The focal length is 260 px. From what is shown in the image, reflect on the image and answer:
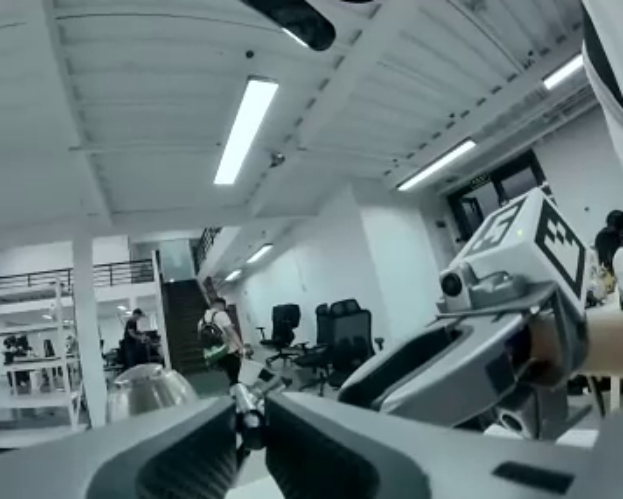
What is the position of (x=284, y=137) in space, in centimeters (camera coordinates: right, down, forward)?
(-26.2, -121.6, 276.3)

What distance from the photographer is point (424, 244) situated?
457.8 centimetres

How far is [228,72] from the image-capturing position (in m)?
1.743

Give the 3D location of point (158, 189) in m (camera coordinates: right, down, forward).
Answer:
(-1.860, -0.772, 2.882)

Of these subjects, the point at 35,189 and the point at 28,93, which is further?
the point at 35,189

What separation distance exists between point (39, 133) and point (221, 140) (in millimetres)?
1689

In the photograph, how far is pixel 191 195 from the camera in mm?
3273

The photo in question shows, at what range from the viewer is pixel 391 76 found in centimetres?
226.1

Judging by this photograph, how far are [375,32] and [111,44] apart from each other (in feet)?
5.878

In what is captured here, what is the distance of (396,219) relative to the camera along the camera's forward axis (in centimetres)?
433.9

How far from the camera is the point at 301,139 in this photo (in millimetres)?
2642

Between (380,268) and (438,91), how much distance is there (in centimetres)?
236.3

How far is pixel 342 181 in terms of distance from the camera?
4.138m

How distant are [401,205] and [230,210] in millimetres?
2828

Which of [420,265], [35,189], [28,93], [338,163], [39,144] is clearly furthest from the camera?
[420,265]

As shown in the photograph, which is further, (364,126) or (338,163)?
(338,163)

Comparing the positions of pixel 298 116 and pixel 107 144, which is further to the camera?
pixel 298 116

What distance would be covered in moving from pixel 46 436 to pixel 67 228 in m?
2.633

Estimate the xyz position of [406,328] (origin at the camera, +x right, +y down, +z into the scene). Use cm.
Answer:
(145.6, 115.7, 390.5)

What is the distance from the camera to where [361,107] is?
2616mm

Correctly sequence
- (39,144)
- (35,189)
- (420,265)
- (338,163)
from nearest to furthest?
(39,144) < (35,189) < (338,163) < (420,265)

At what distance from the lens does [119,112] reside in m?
1.647

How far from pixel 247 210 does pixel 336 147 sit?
66.51 inches
